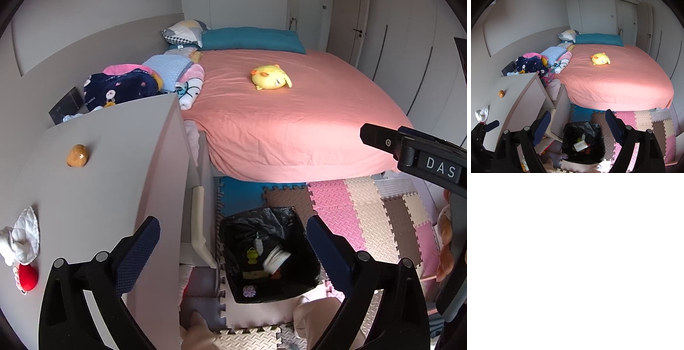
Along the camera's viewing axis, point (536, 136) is seven centimetres out.
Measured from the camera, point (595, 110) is one hundred two centimetres away.
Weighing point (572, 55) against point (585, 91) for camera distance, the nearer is point (585, 91).
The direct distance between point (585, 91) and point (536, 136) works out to seventy-two centimetres.
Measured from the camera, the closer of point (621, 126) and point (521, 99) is point (621, 126).
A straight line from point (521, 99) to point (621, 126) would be thirty-five centimetres long.
